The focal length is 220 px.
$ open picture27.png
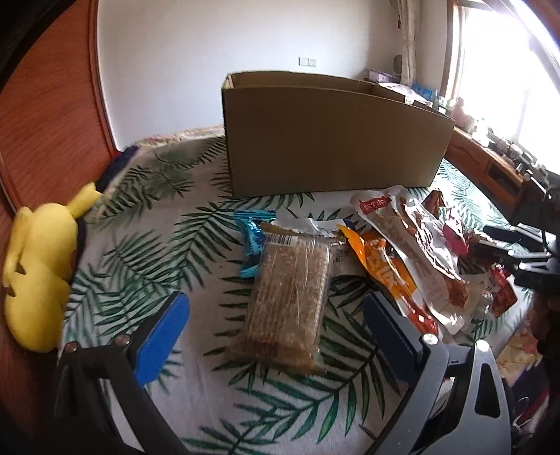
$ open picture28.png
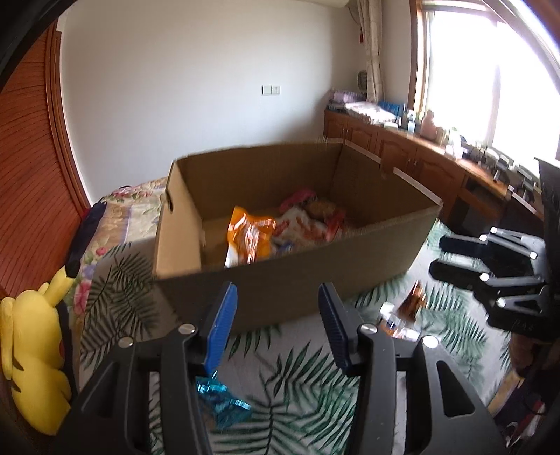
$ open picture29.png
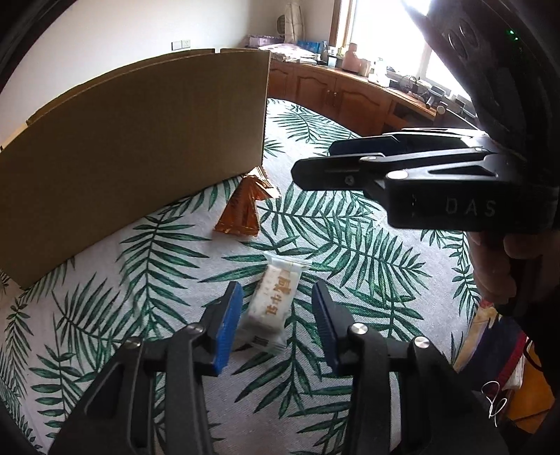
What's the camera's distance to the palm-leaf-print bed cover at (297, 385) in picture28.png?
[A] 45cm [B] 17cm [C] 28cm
[B] 17cm
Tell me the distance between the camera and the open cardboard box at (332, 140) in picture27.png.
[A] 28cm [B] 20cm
[B] 20cm
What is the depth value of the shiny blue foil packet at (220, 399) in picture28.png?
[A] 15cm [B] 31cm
[A] 15cm
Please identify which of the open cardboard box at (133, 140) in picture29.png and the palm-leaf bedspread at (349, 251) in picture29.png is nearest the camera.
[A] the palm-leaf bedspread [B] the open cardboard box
[B] the open cardboard box
